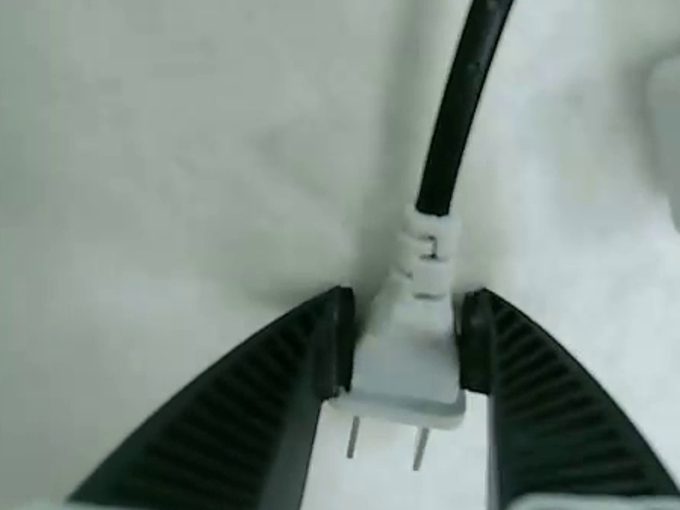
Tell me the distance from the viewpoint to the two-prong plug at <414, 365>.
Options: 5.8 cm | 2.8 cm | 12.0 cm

12.0 cm

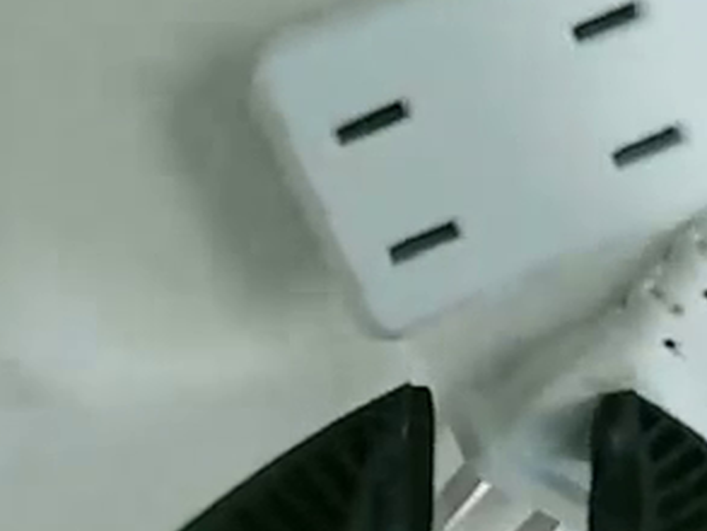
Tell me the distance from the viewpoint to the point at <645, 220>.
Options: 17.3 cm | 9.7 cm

9.7 cm

